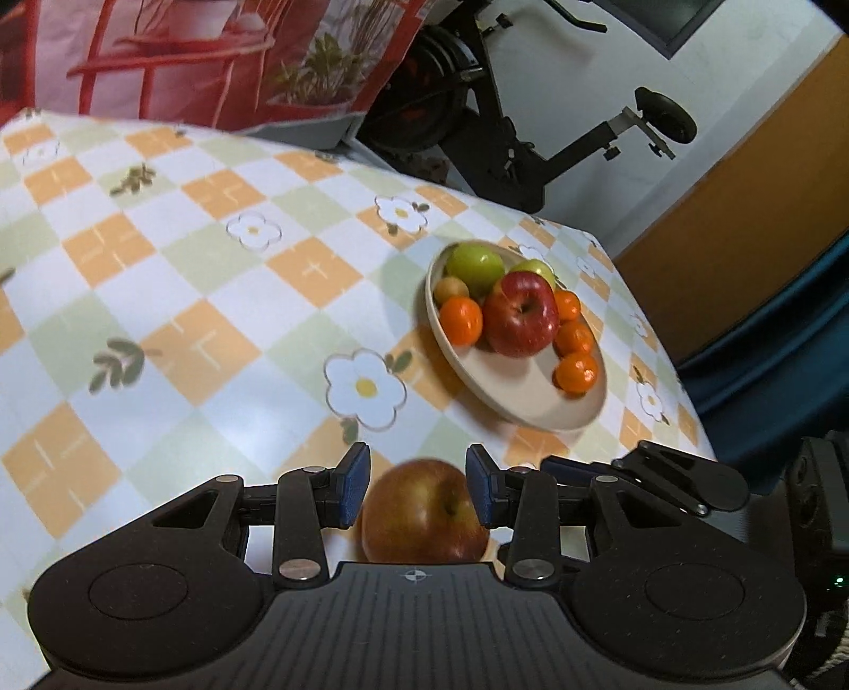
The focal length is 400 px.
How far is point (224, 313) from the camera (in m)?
0.226
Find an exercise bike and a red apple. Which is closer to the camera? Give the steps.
Exercise bike: at (419, 111), depth ≈ 113.3 cm
Red apple: at (520, 310), depth ≈ 28.4 cm
Compare the depths: 28.4 < 113.3
Answer: red apple
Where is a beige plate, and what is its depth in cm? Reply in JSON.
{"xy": [517, 389], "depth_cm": 31.2}
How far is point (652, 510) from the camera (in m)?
0.075
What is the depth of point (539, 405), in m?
0.315
